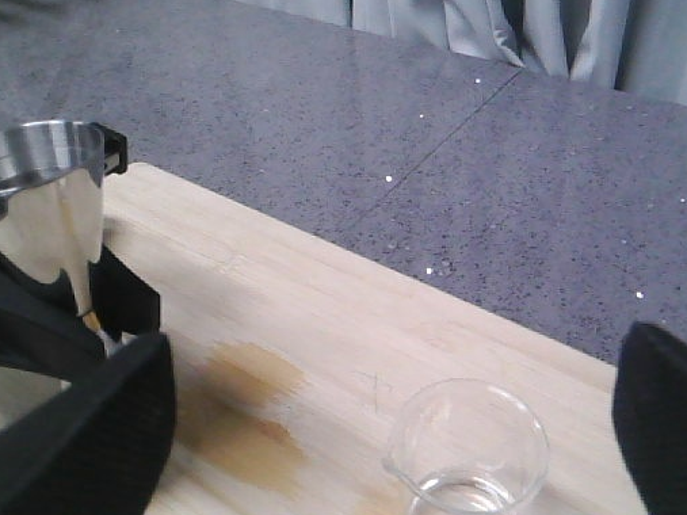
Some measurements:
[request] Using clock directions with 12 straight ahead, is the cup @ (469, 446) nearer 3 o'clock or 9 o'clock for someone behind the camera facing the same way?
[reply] 3 o'clock
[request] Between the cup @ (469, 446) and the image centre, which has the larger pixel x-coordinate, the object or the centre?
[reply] the object
